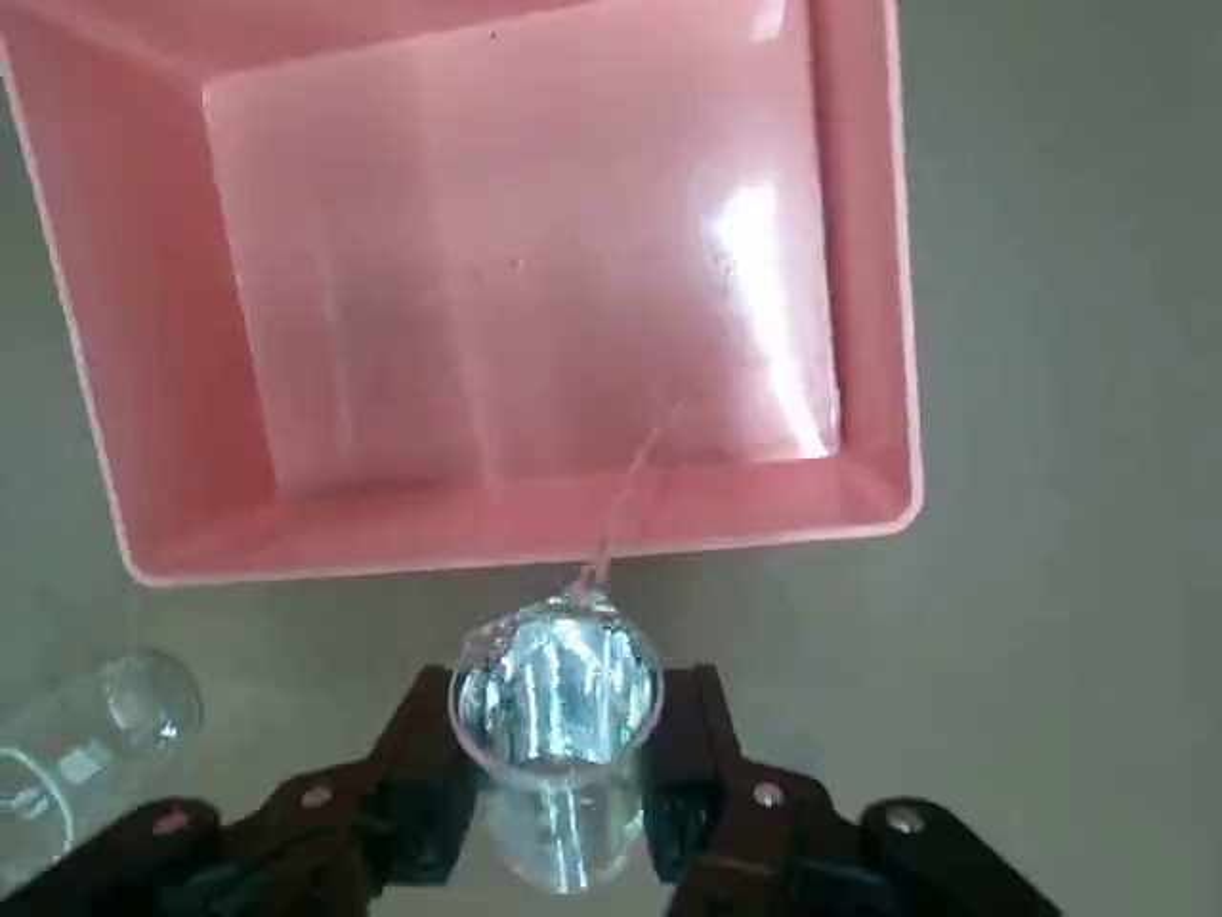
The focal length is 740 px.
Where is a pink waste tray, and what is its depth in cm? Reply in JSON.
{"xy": [401, 258], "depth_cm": 36.9}
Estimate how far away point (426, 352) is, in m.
0.376
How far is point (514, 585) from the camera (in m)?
0.398
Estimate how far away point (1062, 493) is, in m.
0.349
